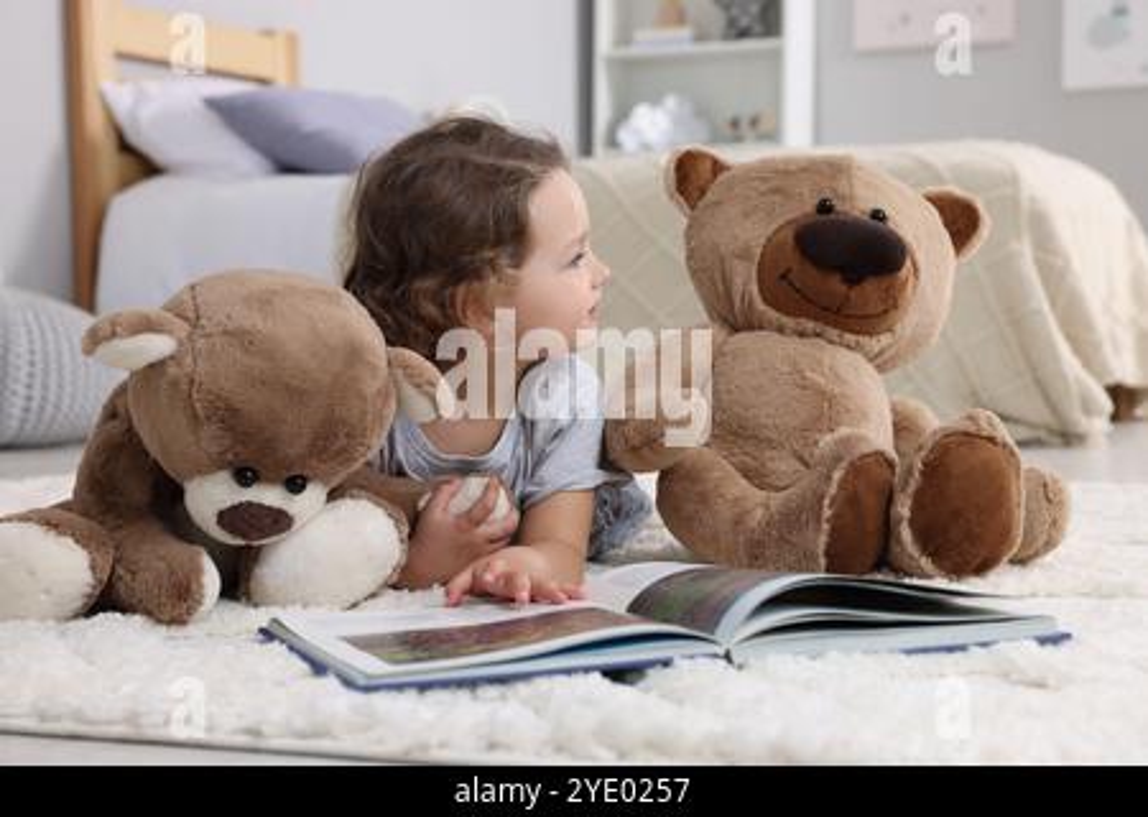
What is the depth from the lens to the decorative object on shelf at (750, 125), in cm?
501.2
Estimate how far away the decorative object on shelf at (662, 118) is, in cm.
505.7
